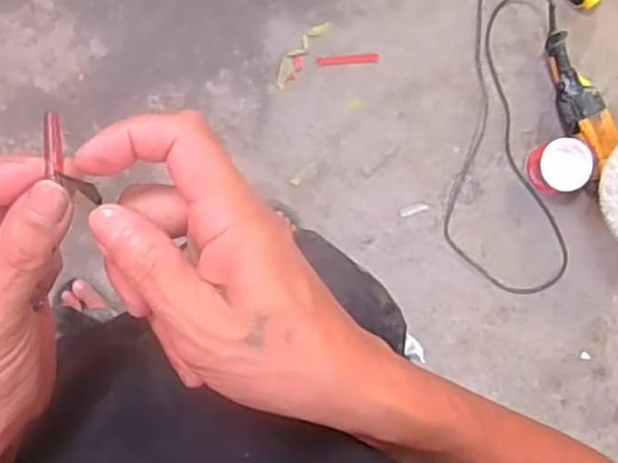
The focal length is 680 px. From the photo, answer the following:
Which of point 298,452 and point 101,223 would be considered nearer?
point 101,223

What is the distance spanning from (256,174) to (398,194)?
0.294m

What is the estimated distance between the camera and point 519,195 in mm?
1441

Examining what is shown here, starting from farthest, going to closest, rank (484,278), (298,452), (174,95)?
(484,278) → (174,95) → (298,452)

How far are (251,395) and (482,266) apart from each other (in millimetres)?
1247

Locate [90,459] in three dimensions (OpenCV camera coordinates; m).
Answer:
(-0.095, 0.100, 0.293)

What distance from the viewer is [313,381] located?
0.851ft

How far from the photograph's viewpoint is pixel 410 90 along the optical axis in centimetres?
139.4

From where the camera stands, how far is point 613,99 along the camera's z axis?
1.466m

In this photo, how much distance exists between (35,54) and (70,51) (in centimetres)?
6.4

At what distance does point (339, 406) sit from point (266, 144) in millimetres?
1125

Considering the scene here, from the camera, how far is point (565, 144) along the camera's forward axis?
1.405 m

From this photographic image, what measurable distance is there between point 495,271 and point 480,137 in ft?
0.924

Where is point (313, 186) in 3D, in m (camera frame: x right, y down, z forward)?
(0.009, -0.090, 1.372)

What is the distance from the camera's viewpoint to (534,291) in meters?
1.465

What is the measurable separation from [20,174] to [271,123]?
3.690 feet

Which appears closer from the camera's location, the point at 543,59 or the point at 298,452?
the point at 298,452

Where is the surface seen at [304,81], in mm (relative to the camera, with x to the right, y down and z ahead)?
(-9, -300, 1366)

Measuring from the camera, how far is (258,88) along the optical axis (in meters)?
1.345

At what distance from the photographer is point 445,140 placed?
141.4cm

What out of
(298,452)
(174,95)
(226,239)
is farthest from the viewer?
(174,95)

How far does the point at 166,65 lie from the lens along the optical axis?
130.8cm

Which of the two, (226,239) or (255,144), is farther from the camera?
(255,144)
